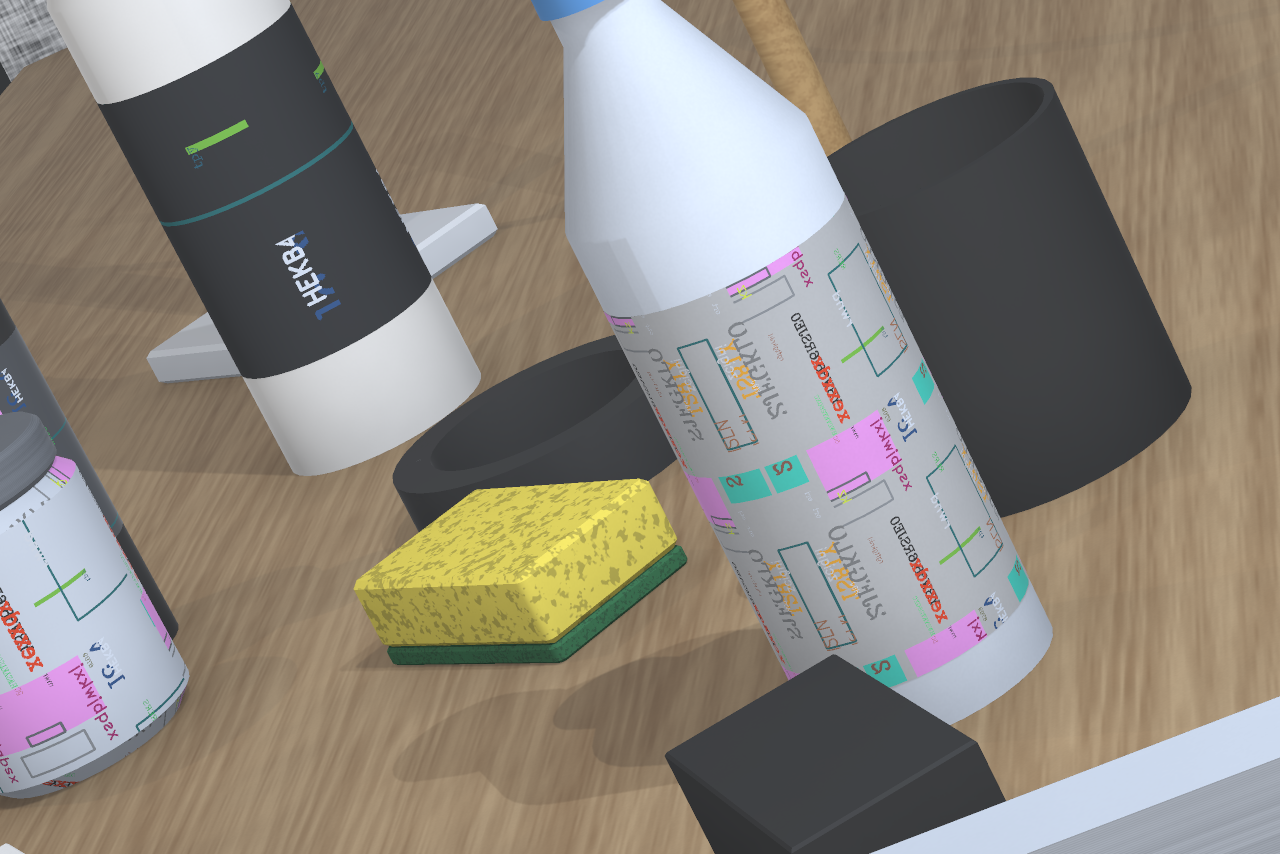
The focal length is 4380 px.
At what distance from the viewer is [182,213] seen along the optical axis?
1513 mm

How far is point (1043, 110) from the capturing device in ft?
3.86

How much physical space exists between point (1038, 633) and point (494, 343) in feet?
1.75

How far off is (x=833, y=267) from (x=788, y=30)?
0.41 m

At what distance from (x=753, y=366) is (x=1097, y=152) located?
0.44m

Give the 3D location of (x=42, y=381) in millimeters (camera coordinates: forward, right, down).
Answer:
(1423, -194, -15)

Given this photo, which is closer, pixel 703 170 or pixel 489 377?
pixel 703 170

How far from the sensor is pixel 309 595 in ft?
4.65

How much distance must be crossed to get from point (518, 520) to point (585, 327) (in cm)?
28.1

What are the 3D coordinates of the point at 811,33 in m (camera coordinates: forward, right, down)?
(1.810, 0.071, -0.163)

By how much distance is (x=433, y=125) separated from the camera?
198.5cm

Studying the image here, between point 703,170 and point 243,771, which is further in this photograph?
point 243,771

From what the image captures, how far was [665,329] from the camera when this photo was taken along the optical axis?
1050 millimetres

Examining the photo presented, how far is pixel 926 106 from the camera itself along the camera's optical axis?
1235 millimetres

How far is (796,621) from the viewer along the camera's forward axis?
1.08 meters

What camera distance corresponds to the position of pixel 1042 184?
117.0 centimetres

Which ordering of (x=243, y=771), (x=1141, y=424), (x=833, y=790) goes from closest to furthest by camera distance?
(x=833, y=790) → (x=1141, y=424) → (x=243, y=771)
